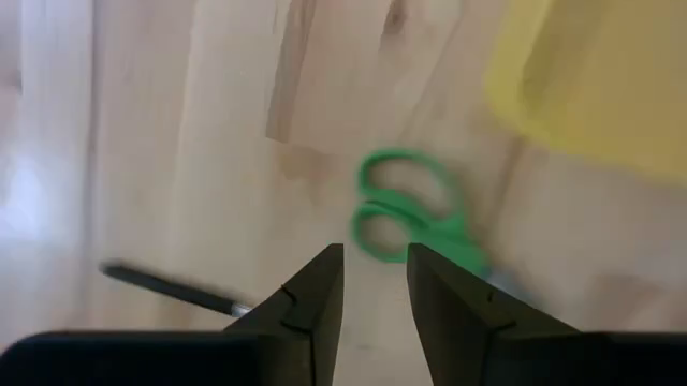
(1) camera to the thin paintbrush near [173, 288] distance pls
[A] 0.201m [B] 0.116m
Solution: A
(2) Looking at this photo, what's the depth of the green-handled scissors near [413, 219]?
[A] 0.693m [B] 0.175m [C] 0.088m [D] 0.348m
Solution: B
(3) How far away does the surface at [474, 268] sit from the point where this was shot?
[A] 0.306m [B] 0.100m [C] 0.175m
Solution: C
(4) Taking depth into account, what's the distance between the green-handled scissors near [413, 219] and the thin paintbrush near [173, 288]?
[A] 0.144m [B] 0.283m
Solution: A
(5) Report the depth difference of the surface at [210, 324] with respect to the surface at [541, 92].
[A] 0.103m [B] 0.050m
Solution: B
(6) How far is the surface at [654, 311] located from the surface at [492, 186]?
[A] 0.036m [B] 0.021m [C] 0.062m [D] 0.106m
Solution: D
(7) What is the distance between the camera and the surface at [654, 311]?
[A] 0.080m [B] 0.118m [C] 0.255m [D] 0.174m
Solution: D
